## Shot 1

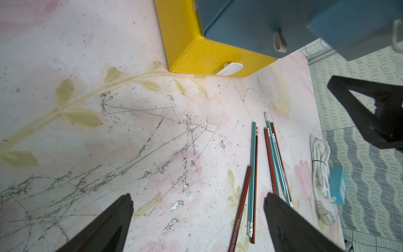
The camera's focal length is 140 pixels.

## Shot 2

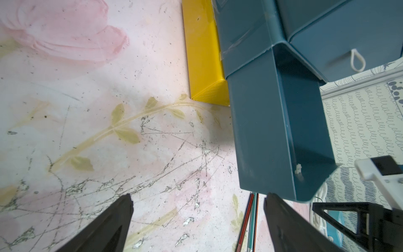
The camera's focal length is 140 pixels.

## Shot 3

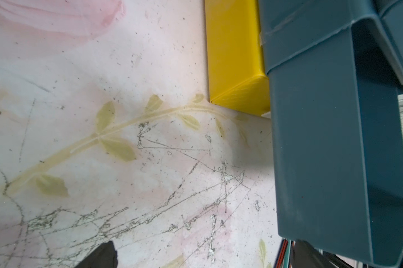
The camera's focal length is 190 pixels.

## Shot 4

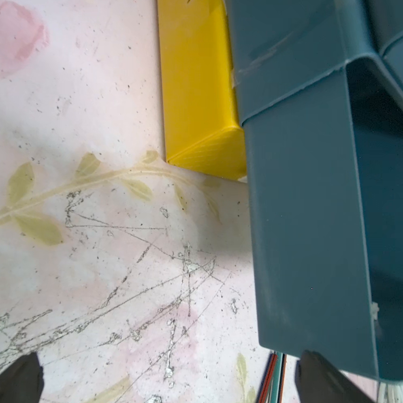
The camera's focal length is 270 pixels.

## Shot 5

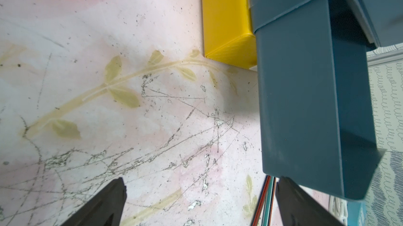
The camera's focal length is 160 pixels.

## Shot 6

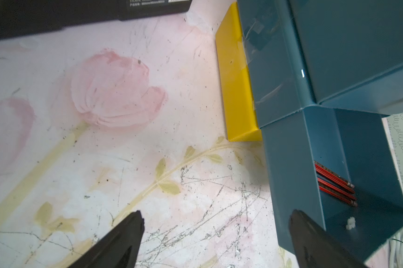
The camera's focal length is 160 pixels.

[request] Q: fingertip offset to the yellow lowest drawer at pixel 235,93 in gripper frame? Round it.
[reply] right by 3 cm, up by 3 cm and forward by 17 cm
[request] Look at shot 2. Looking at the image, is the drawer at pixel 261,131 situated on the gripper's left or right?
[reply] right
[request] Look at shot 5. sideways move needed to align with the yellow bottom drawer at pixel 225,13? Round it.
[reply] right by 3 cm
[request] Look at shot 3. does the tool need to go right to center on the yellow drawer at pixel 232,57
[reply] yes
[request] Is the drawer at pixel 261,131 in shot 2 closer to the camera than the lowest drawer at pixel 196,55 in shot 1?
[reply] yes
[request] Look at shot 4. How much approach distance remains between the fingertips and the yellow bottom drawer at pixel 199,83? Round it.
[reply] 16 cm
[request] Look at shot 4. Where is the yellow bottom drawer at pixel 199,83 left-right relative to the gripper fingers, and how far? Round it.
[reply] right by 2 cm
